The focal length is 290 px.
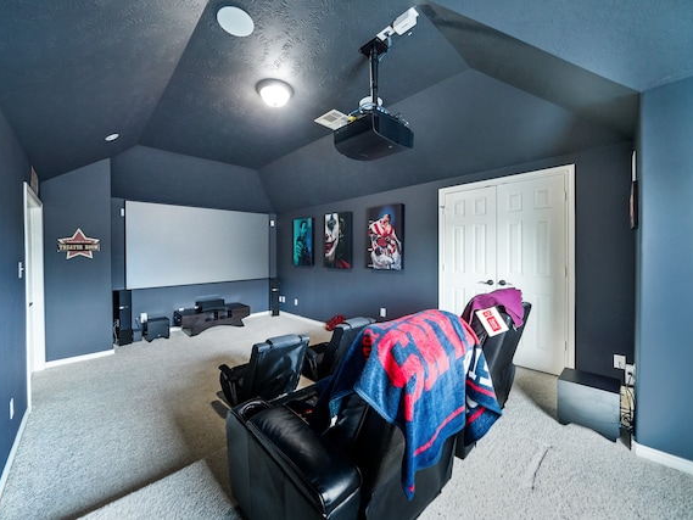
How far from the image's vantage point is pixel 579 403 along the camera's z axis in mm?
2272

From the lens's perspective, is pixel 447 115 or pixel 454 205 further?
pixel 454 205

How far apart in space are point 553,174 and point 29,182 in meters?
5.32

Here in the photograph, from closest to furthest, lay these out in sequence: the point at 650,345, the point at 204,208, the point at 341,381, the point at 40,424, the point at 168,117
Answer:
1. the point at 341,381
2. the point at 650,345
3. the point at 40,424
4. the point at 168,117
5. the point at 204,208

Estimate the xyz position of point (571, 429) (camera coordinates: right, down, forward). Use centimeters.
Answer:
(171, 129, 227)

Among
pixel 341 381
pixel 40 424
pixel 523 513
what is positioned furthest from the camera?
pixel 40 424

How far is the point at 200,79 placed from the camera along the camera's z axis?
2579 mm

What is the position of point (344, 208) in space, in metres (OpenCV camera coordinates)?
(-0.05, -0.93, 5.29)

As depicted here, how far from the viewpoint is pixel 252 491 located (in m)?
1.32

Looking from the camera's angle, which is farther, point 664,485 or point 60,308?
point 60,308

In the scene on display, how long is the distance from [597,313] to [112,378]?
5.17 metres

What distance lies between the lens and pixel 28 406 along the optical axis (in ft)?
8.21

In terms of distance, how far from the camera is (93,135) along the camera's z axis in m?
2.84

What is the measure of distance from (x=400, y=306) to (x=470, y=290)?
1140mm

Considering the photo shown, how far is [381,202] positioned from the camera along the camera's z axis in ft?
15.6

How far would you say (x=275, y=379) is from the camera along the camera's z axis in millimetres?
2462

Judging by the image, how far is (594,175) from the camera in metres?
2.93

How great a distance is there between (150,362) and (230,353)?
3.19 ft

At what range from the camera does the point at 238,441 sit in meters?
1.38

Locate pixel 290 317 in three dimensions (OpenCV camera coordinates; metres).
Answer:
(-1.22, 1.23, 6.25)

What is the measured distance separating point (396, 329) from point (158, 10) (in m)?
2.13

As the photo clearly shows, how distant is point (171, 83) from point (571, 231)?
416 centimetres
